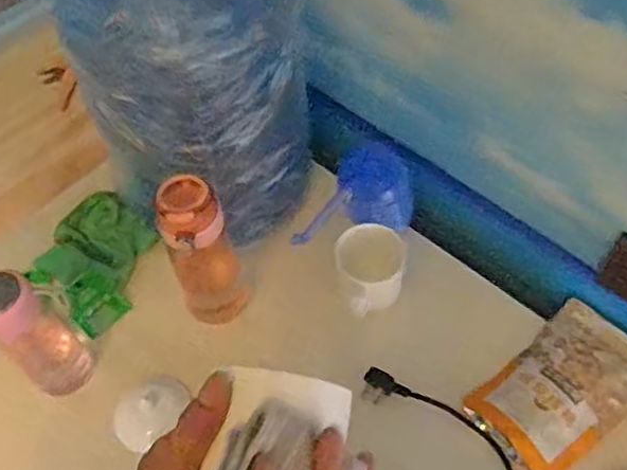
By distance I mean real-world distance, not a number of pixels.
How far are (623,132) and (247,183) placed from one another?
0.42m

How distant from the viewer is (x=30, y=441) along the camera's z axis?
100.5 cm

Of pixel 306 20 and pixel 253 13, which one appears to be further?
pixel 306 20

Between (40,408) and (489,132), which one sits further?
(40,408)

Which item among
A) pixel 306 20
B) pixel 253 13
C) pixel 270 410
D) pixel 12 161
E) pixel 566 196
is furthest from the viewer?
pixel 12 161

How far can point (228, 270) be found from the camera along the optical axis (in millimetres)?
826

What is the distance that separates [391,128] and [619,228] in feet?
1.02

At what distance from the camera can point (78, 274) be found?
0.89 m

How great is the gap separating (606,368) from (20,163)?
140.3cm

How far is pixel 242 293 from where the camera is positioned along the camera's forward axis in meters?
0.86

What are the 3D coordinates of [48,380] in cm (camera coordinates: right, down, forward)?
(-31.5, 17.3, 79.2)

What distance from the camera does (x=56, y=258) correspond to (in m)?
0.90

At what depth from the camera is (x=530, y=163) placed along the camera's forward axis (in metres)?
0.79

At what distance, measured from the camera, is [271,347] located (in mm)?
838

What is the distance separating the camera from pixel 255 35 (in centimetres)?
64.9

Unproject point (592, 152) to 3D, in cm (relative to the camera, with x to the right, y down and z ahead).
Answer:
(29.9, -8.8, 71.0)

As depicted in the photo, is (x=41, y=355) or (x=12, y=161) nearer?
(x=41, y=355)

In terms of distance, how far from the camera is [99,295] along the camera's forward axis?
34.74 inches

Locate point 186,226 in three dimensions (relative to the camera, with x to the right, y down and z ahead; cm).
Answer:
(-12.7, -0.9, 66.8)

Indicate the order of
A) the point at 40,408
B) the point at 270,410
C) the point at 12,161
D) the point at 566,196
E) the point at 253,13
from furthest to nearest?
1. the point at 12,161
2. the point at 40,408
3. the point at 566,196
4. the point at 253,13
5. the point at 270,410

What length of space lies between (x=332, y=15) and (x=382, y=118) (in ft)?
0.49

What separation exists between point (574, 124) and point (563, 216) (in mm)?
116

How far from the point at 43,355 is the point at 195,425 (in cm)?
50.4
